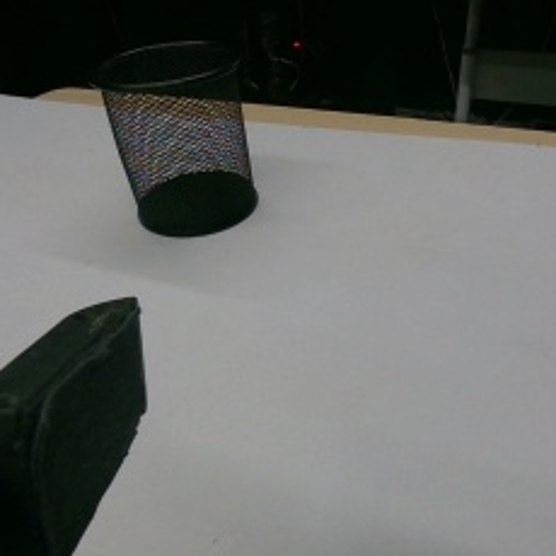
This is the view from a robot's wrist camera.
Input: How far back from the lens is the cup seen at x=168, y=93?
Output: About 28.1 cm.
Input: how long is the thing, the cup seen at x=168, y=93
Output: About 12.5 cm.
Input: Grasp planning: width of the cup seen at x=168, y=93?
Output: About 7.8 cm.
